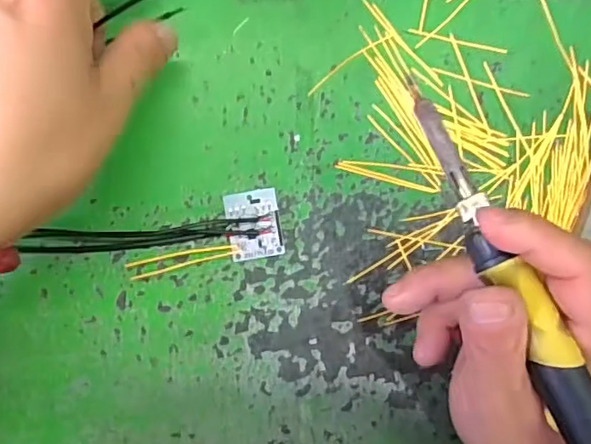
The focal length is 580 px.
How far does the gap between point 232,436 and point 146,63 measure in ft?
0.591

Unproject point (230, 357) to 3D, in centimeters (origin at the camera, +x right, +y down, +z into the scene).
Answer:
(-3.2, 6.6, 28.4)

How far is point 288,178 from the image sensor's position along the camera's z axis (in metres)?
0.281

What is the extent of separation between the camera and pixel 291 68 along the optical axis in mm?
279

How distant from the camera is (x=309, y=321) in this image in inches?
11.34

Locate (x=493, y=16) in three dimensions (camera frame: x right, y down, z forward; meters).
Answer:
(0.099, -0.103, 0.290)

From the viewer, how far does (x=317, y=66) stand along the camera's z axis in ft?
0.921

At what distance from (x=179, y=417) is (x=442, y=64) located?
0.711 feet

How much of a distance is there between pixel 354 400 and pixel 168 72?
185 mm

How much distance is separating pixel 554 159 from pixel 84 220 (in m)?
0.235

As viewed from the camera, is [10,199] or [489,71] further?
[489,71]

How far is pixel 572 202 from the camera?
0.297 meters

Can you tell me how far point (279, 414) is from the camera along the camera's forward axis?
11.38 inches

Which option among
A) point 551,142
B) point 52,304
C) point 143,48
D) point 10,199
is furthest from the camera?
point 551,142

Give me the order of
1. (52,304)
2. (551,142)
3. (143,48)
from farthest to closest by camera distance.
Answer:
(551,142)
(52,304)
(143,48)

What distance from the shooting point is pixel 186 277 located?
0.278m

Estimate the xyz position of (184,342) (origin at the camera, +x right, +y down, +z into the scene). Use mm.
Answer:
(-54, 58, 279)

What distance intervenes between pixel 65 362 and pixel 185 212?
9.1cm

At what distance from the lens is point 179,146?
0.274 m

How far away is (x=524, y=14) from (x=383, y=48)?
77mm

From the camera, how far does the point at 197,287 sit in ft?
0.915

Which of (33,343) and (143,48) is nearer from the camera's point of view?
(143,48)

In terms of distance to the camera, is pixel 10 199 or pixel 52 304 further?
pixel 52 304
